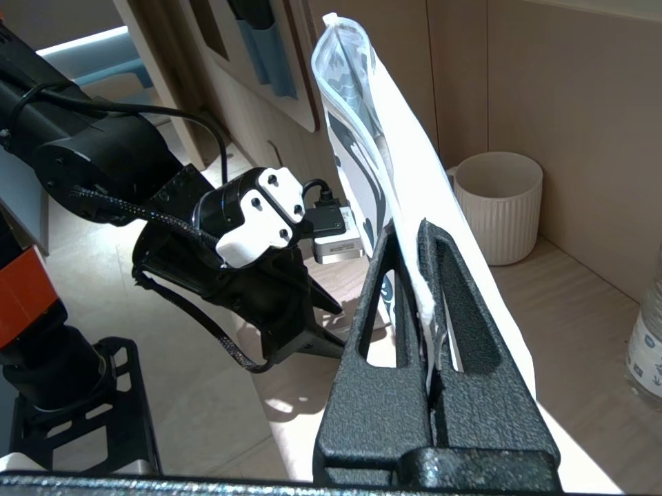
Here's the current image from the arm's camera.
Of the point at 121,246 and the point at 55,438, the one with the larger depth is the point at 121,246.
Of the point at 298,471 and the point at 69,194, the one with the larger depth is the point at 298,471.
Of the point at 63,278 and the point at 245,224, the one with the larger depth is the point at 63,278.
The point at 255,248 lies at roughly 28.3 cm from the camera.
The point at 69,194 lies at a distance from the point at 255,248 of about 12.8 cm.
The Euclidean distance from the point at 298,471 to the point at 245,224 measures 22.5 cm.
